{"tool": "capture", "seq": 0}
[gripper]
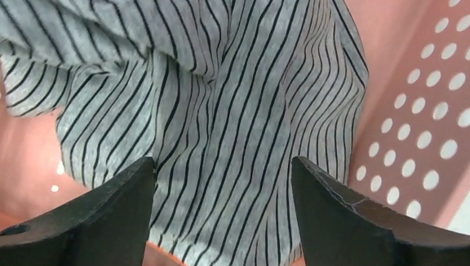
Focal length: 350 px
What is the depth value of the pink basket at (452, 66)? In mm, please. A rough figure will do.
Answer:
approximately 167 millimetres
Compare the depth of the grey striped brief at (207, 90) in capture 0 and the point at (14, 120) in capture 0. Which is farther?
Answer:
the point at (14, 120) in capture 0
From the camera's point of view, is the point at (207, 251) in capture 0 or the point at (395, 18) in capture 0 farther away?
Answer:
the point at (395, 18) in capture 0
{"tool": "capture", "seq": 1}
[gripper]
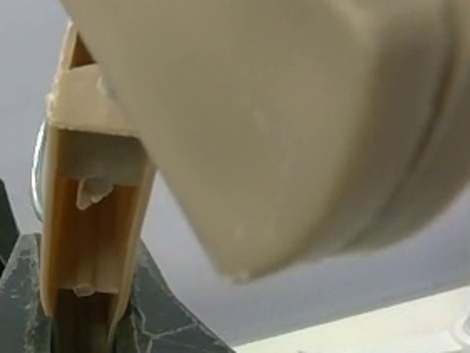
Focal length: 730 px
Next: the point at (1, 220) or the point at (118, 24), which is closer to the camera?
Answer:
the point at (118, 24)
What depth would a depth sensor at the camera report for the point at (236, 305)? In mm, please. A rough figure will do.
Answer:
approximately 860 millimetres
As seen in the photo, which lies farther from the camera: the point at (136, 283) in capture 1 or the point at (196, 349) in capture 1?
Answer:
the point at (136, 283) in capture 1
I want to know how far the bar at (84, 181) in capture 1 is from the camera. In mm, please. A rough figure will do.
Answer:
approximately 94 millimetres
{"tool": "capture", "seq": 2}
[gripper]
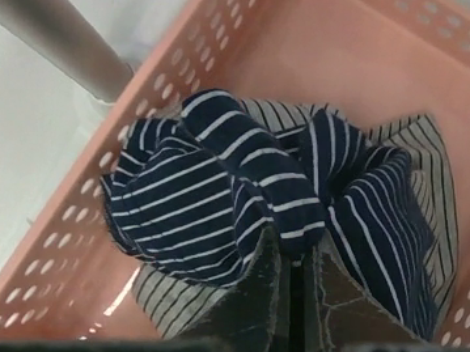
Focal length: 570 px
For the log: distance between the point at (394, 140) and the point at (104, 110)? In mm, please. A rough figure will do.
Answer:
approximately 162 millimetres
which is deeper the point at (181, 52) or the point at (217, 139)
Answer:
the point at (181, 52)
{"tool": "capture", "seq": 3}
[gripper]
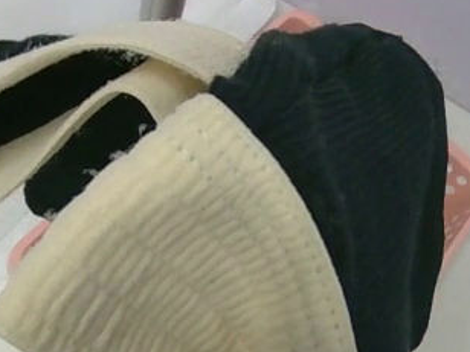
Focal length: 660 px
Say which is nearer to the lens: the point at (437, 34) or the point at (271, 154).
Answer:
the point at (271, 154)
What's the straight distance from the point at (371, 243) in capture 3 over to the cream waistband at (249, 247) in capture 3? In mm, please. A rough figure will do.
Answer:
approximately 22 millimetres
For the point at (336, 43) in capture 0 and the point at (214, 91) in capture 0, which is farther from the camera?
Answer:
the point at (336, 43) in capture 0
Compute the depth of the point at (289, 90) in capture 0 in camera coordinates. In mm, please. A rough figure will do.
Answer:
approximately 161 millimetres
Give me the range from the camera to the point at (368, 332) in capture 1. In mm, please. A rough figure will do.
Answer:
approximately 799 millimetres
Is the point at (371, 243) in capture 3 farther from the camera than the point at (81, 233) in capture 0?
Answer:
yep
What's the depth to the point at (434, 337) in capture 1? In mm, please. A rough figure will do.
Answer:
approximately 759 millimetres
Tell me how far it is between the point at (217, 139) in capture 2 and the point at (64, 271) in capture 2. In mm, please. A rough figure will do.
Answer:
approximately 198 millimetres
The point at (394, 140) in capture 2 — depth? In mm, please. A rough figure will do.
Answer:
approximately 316 millimetres
